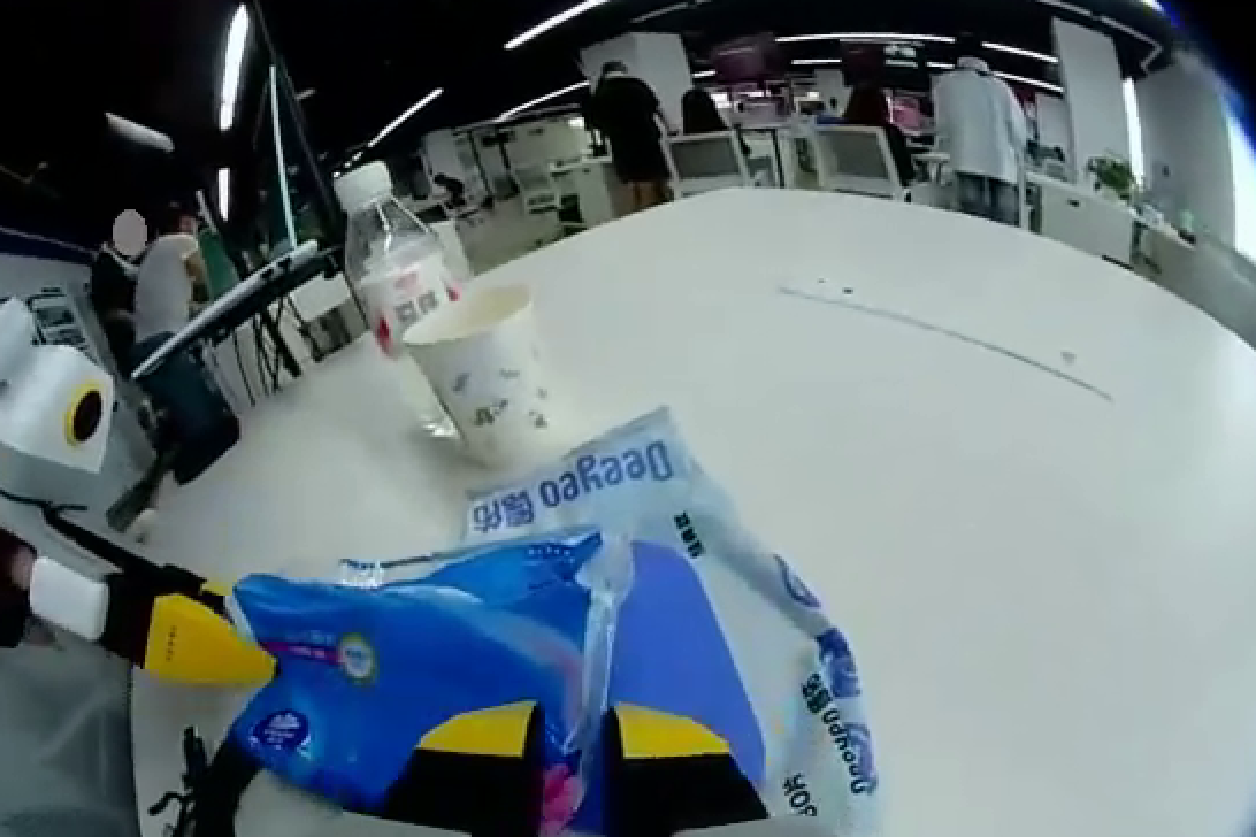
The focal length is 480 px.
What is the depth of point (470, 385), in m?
0.222
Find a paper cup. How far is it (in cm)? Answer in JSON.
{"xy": [477, 348], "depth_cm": 20.8}
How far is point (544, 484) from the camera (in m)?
0.211
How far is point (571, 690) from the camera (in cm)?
11.7
